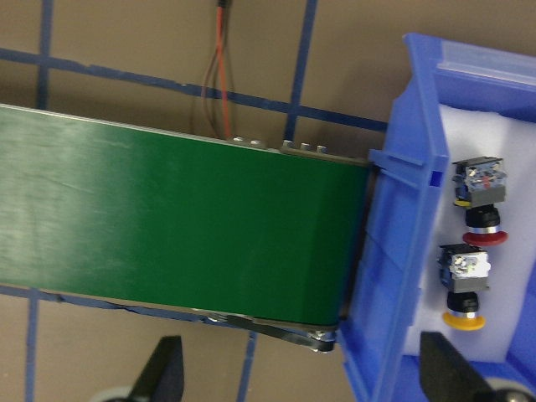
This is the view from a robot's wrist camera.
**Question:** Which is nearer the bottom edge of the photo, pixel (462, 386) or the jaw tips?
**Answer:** pixel (462, 386)

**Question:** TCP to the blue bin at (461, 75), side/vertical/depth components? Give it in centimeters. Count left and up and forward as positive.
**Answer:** (-14.2, 14.4, 17.2)

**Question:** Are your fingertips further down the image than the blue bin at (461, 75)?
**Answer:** yes

